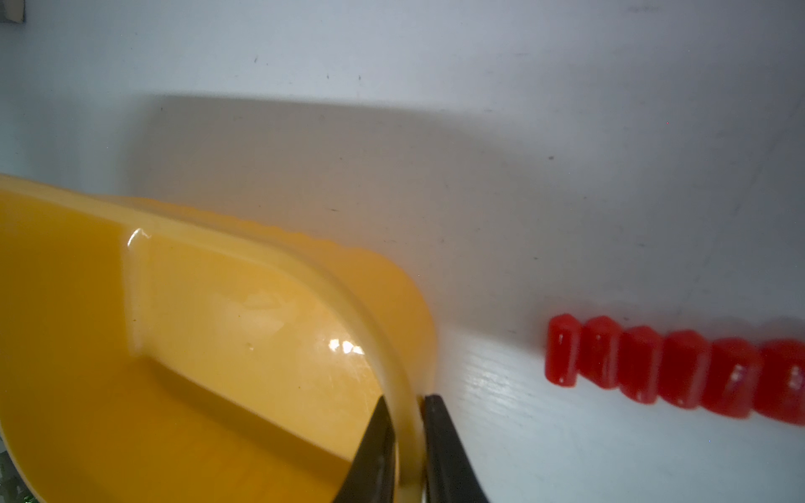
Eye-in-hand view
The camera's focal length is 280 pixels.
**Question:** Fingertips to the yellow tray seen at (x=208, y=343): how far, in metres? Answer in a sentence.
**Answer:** I'd put it at 0.157 m.

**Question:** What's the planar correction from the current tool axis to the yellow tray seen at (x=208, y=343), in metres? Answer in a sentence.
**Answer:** It's 0.129 m to the left and 0.046 m down.

